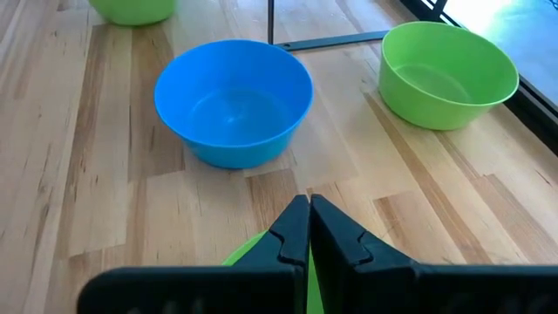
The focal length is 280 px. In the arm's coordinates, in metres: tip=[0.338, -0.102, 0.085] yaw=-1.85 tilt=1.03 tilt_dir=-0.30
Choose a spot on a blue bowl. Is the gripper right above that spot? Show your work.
Blue bowl: at (233, 99)
Where the gripper would land: (295, 277)
Error right in the image ≈ -0.057 m
Error up in the image ≈ 0.156 m
Image right, in the arm's axes = (cos(yaw), sin(yaw)) = (cos(-1.85), sin(-1.85)) = (-0.276, -0.961)
Image up, in the arm's axes = (-sin(yaw), cos(yaw)) = (0.961, -0.276)
Move = error right × image right + error up × image up = -0.057 × (-0.276, -0.961) + 0.156 × (0.961, -0.276) = (0.166, 0.012) m
Goal = tip + move = (0.338, -0.102) + (0.166, 0.012) = (0.504, -0.090) m
Length of the move = √(0.166² + 0.012²) = 0.166 m
Lined up (within 0.02 m)? 0.166 ≥ 0.02, so no
